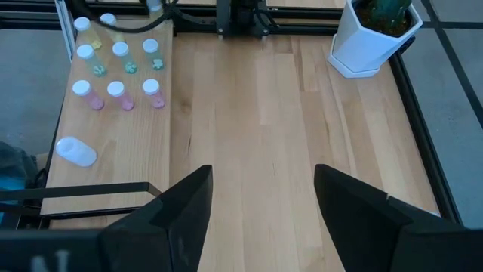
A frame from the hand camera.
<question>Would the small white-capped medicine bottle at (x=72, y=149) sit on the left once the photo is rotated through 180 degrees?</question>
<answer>no</answer>
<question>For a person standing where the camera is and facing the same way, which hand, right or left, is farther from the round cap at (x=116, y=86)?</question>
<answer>right</answer>
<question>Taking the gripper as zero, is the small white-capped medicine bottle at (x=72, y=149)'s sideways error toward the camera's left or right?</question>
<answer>left</answer>
